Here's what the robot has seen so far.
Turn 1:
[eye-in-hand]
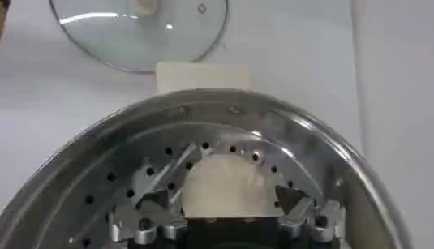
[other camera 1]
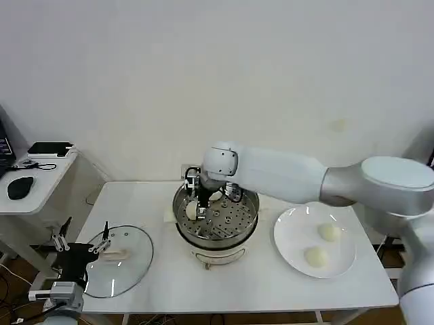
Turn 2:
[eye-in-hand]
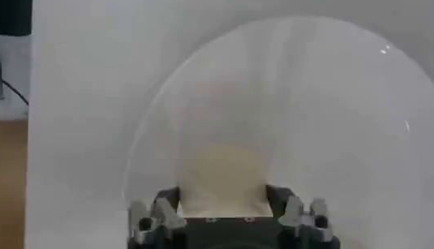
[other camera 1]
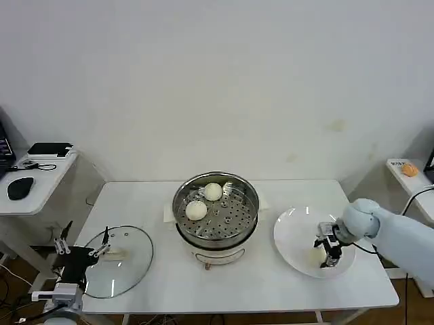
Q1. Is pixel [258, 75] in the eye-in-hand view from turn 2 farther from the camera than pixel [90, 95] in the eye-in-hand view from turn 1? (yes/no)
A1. No.

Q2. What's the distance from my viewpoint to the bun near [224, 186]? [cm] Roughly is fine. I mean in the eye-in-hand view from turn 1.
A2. 24

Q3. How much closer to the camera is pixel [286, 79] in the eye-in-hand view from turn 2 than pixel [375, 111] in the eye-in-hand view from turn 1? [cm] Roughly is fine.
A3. 24

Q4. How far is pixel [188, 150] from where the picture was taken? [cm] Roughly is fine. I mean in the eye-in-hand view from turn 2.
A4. 22

